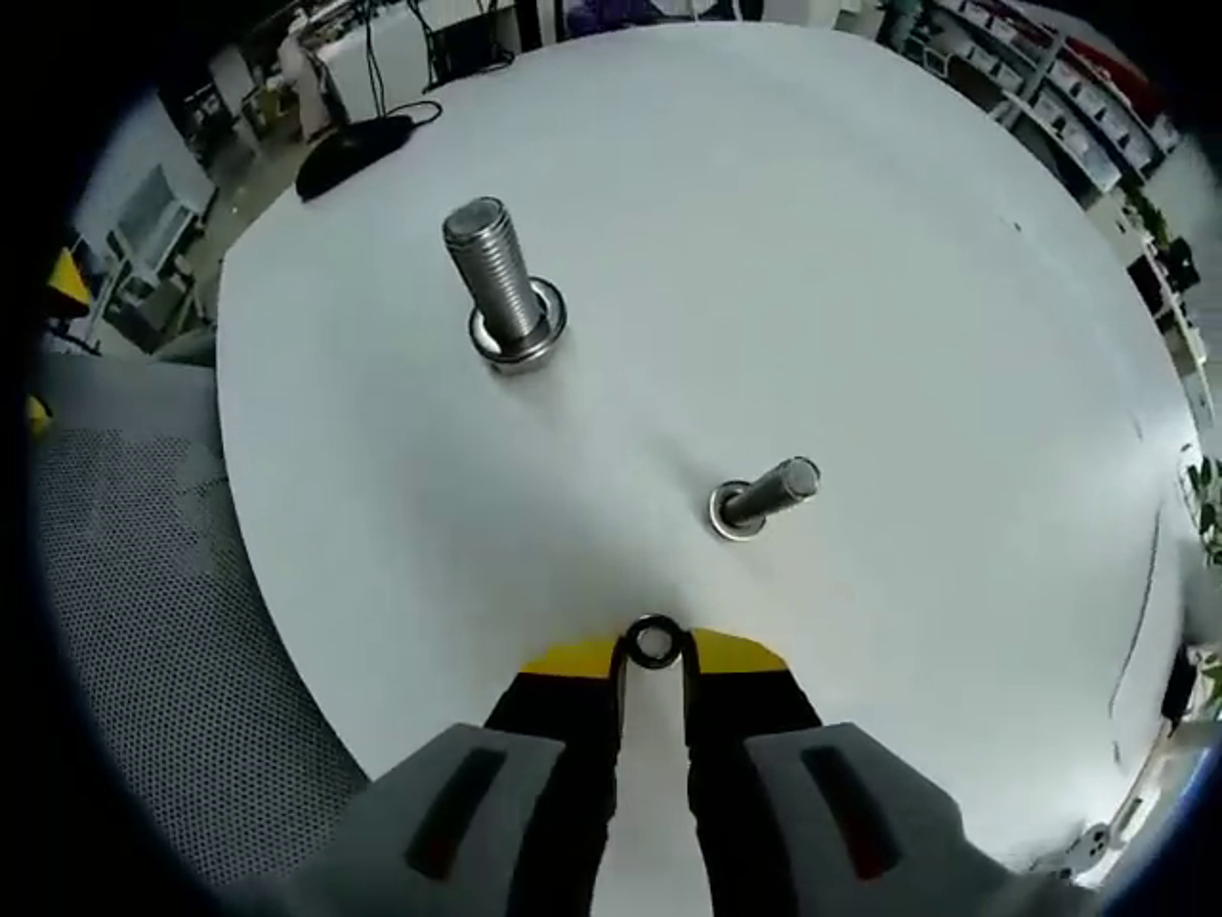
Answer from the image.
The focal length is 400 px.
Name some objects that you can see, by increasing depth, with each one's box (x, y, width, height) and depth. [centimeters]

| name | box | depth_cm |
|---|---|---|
| silver metal bolt | [708, 457, 113, 84] | 11.4 |
| silver metal bolt | [443, 197, 124, 176] | 12.4 |

